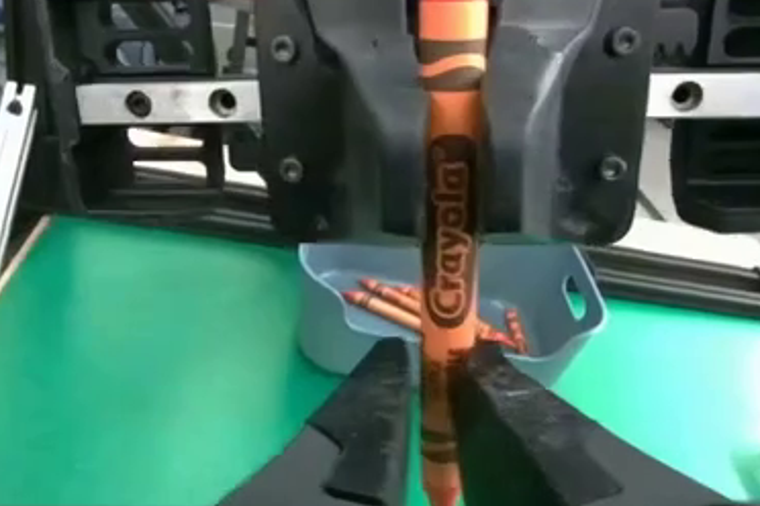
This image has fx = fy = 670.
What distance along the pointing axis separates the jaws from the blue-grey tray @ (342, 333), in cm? roughly 27.4 centimetres
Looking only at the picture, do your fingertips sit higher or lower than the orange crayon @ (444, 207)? lower
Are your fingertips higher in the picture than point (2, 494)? yes
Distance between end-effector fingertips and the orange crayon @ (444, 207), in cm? roughly 3.0 centimetres
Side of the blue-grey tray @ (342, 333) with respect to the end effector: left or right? left
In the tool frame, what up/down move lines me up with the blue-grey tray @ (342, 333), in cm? 13.0 centimetres down
